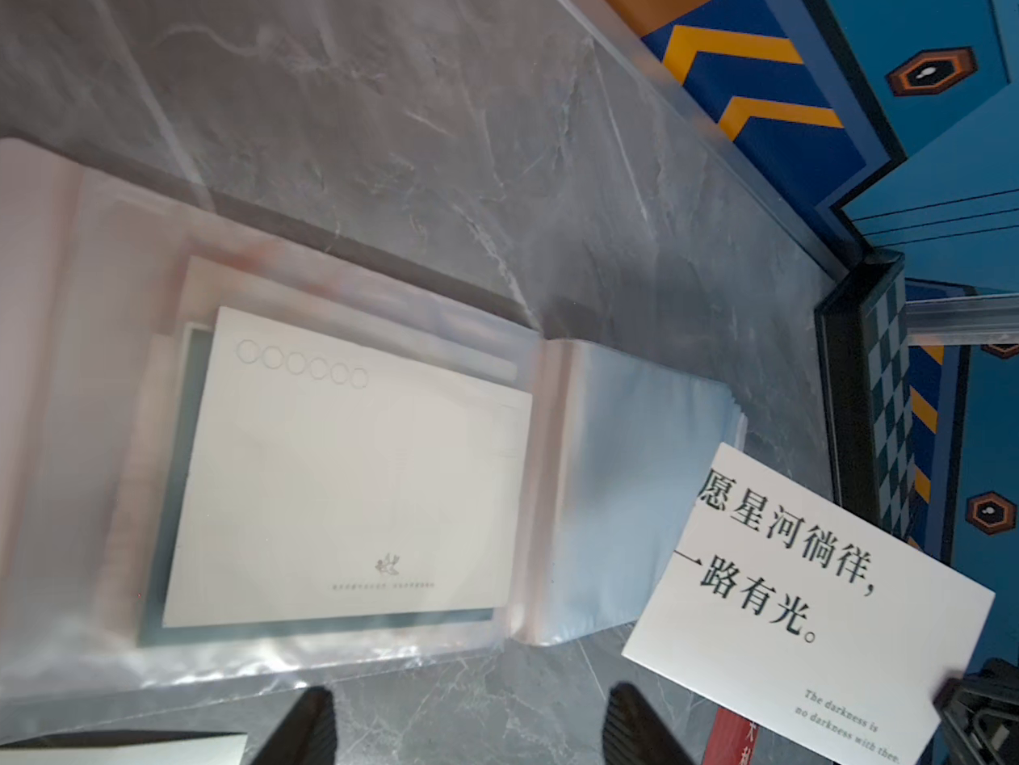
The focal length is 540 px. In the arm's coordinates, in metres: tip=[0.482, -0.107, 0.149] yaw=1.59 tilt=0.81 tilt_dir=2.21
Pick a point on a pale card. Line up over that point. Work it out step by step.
Pale card: at (346, 475)
Going straight down, the gripper lands at: (258, 561)
Gap right in the picture: about 0.031 m
Gap up in the picture: about 0.023 m
Picture right, in the arm's axes = (cos(yaw), sin(yaw)) = (cos(1.59), sin(1.59)) = (-0.019, 1.000)
Picture up, in the arm's axes = (-sin(yaw), cos(yaw)) = (-1.000, -0.019)
Move = gap right * picture right + gap up * picture up = 0.031 * (-0.019, 1.000) + 0.023 * (-1.000, -0.019) = (-0.024, 0.031) m
Target = tip + move = (0.482, -0.107) + (-0.024, 0.031) = (0.458, -0.076) m
Length of the move = sqrt((-0.024)^2 + 0.031^2) = 0.039 m
Lined up before the move (within 0.02 m)? 0.039 >= 0.02, so no
